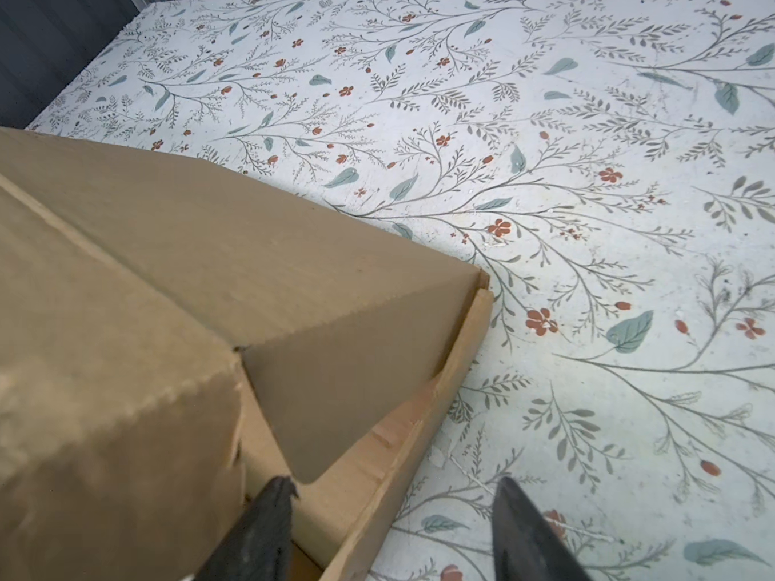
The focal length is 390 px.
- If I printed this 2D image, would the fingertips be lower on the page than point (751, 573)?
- No.
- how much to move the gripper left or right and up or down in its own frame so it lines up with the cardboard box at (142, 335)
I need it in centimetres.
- Move the gripper 5.0 centimetres to the left and 4.2 centimetres up.
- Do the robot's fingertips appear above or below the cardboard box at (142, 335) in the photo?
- In the photo, the robot's fingertips are below the cardboard box at (142, 335).
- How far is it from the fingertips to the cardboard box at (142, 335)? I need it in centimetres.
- That's about 6.5 centimetres.
